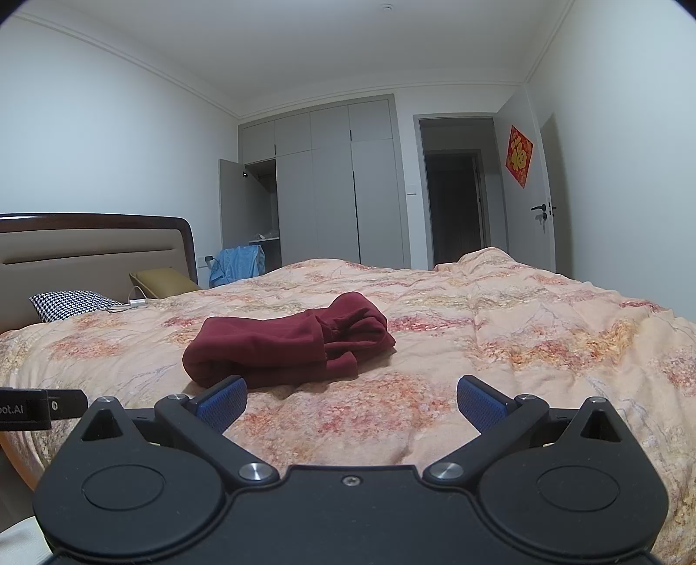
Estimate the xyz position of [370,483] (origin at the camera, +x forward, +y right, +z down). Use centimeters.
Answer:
(5.4, 0.3, 3.4)

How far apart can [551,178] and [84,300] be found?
11.191ft

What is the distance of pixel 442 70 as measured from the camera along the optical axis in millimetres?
2602

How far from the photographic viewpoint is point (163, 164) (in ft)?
7.053

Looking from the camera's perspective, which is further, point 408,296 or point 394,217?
point 394,217

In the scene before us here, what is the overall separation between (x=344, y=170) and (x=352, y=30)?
1396 mm

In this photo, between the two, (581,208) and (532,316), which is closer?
(532,316)

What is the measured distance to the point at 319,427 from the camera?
25.9 centimetres

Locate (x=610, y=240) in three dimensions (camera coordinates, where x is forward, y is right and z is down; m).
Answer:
(1.662, 1.741, -0.397)

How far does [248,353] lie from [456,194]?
177.74 inches

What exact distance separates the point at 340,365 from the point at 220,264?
2752 millimetres

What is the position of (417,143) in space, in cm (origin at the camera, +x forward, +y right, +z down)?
(285.8, 62.9, -150.1)

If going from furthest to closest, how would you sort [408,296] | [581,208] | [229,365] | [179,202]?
[179,202] → [581,208] → [408,296] → [229,365]

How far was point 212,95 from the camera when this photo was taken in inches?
101.85

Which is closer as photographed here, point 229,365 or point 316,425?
point 316,425

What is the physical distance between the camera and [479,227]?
13.943ft

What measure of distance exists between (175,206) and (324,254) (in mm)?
1480

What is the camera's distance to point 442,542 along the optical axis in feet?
0.130

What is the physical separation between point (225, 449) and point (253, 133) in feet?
12.338

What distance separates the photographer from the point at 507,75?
2448 mm

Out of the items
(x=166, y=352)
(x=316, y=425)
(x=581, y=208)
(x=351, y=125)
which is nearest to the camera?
(x=316, y=425)

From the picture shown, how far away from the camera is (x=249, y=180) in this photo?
11.164ft

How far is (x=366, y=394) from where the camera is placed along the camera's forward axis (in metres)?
0.306
